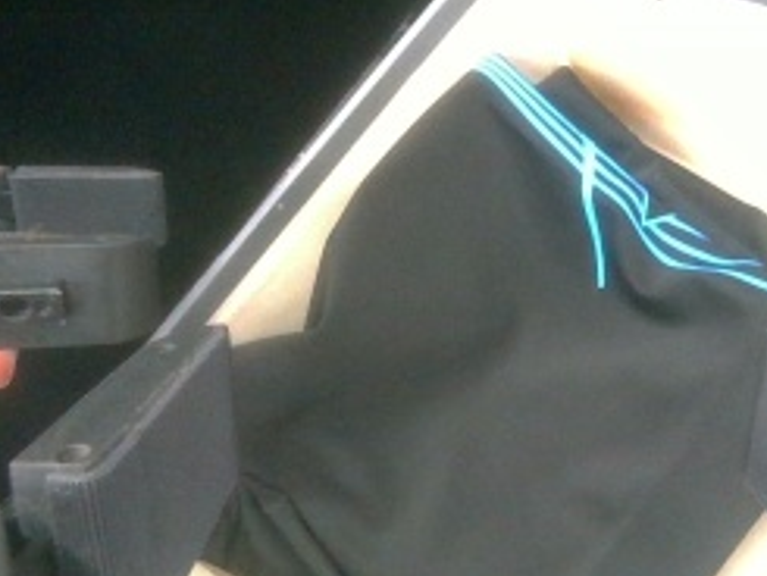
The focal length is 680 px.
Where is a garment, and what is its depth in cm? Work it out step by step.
Pixel: (489, 514)
Endpoints: (320, 276), (712, 572)
Span in pixels = sqrt((712 - 320)**2 + (572 - 276)**2) = 491 px
True span ~ 15.2 cm
Distance from the camera = focal length * true span / span in pixels = 680 * 15.2 / 491 = 21.1 cm
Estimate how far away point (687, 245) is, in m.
0.212
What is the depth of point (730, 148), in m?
0.250
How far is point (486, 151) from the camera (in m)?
0.240
